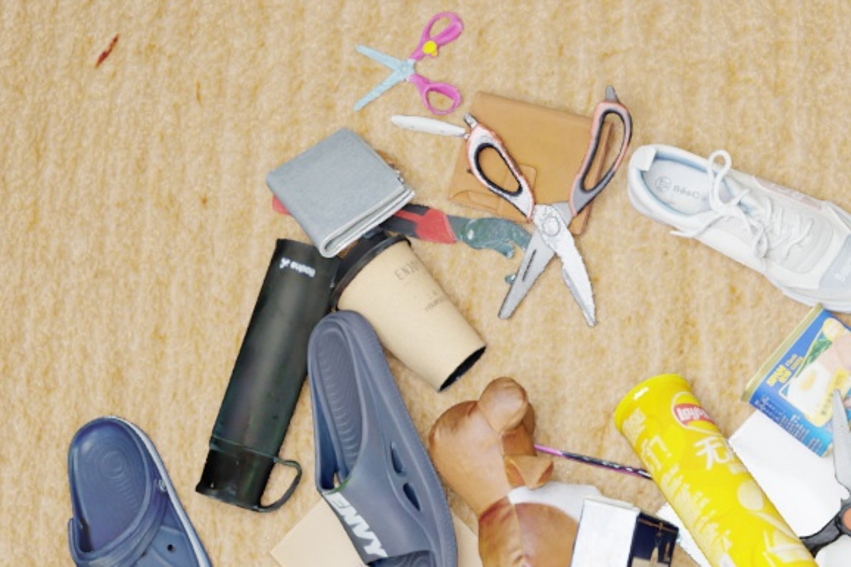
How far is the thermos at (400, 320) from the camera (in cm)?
120.0
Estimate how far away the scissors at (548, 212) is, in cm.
118.9
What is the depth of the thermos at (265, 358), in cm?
123.0
